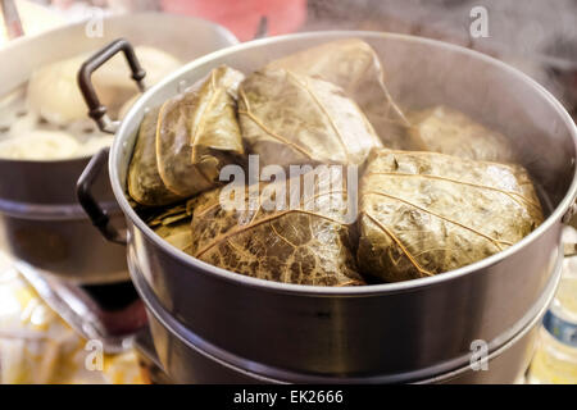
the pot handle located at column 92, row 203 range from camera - 60.9 cm.
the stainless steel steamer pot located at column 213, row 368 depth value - 55.1 cm.
